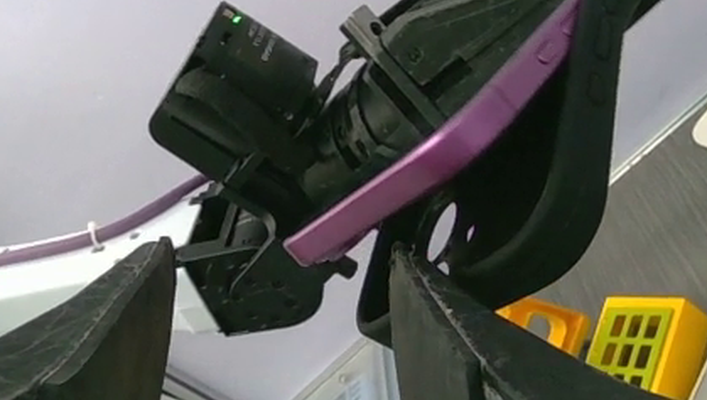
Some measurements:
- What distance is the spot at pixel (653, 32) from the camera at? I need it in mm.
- The spot at pixel (653, 32) sits 692mm from the camera.
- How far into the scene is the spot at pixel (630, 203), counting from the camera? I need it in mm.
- The spot at pixel (630, 203) lies at roughly 641mm from the camera.
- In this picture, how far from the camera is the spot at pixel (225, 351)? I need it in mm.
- From the viewpoint of this photo, the spot at pixel (225, 351) is 879mm away.
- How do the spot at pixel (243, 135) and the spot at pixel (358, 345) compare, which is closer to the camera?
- Depth-wise, of the spot at pixel (243, 135) and the spot at pixel (358, 345), the nearer is the spot at pixel (243, 135).
